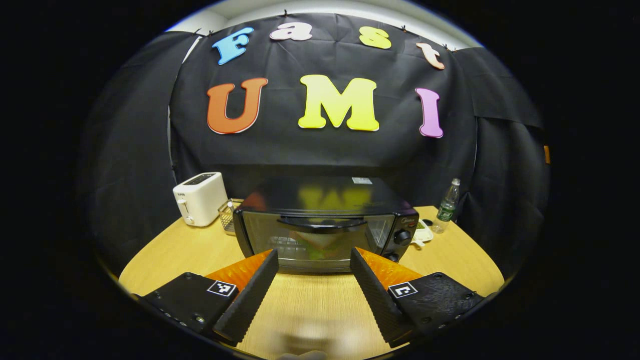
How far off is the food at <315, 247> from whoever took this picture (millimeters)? 254 mm
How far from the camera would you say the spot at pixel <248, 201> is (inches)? 10.2 in
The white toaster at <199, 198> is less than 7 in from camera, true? nope
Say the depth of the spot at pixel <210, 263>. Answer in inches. 10.6 in
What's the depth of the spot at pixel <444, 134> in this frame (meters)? 0.575 m
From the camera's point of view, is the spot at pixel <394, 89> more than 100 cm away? nope
